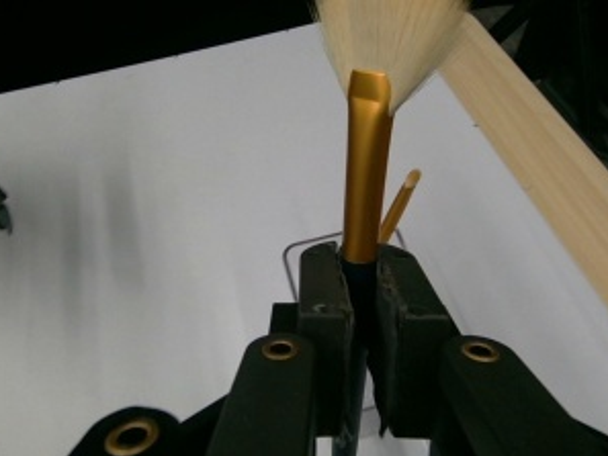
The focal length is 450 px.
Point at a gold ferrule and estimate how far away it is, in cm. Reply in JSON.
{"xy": [371, 117], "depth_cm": 8.0}
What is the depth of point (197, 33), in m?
0.499
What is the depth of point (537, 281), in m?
0.324
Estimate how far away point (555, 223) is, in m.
0.376
